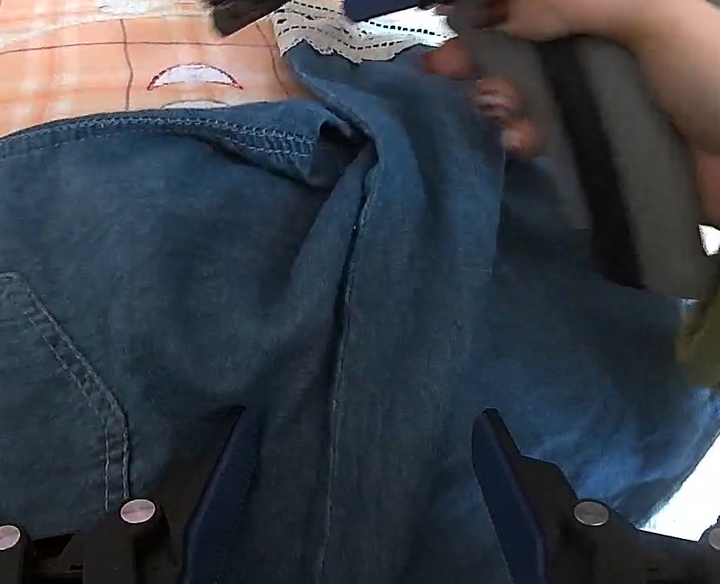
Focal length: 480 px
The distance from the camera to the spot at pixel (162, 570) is 6.2 cm.
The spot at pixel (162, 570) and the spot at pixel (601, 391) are 16.3 cm apart.
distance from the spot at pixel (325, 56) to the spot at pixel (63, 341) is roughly 18.2 cm
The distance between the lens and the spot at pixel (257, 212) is 15.0 cm.
